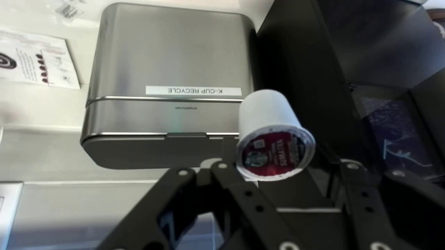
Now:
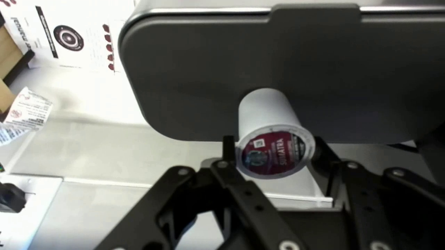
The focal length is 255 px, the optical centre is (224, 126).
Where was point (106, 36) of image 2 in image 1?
[39, 61]
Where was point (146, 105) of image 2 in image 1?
[96, 160]
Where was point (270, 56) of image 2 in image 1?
[167, 146]
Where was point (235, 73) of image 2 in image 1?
[149, 150]
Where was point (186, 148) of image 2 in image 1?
hidden
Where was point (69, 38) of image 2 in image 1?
[0, 60]
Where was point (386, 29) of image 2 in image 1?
[219, 139]
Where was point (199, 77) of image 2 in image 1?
[129, 152]
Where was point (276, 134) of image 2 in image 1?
moved
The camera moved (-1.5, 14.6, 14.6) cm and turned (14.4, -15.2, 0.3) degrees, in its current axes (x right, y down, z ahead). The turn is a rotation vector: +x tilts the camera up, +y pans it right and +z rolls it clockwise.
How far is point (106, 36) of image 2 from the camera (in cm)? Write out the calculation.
Same point in image 1: (39, 61)
Lens distortion: small
Without the rotation = (39, 61) rotated by (-14.4, 15.2, -0.3) degrees = (131, 132)
Parallax in y = 132 - 36 = 96 px
Pixels from centre = 132 - 126 = 6 px
Depth = (focal length * move down - pixels from centre * move ahead) / parallax = (255 * 14.6 - 6 * 14.6) / 96 = (3723 - 87.6) / 96 = 3635.4 / 96 = 37.9 cm
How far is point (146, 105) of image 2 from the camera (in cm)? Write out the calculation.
Same point in image 1: (96, 160)
Lens distortion: small
Without the rotation = (96, 160) rotated by (-14.4, 15.2, -0.3) degrees = (168, 223)
Parallax in y = 223 - 105 = 118 px
Pixels from centre = 223 - 126 = 97 px
Depth = (focal length * move down - pixels from centre * move ahead) / parallax = (255 * 14.6 - 97 * 14.6) / 118 = (3723 - 1416.2) / 118 = 2306.8 / 118 = 19.5 cm
